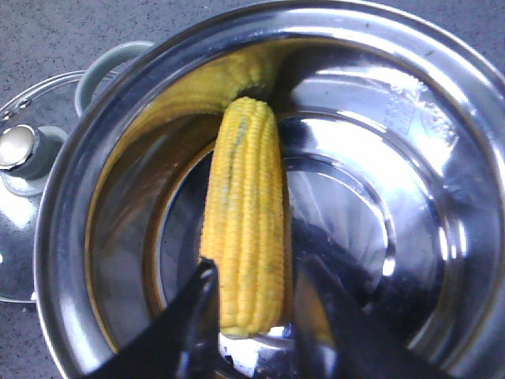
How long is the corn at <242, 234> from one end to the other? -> ~135 millimetres
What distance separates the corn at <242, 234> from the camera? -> ~197 millimetres
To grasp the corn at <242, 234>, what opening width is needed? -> ~43 millimetres
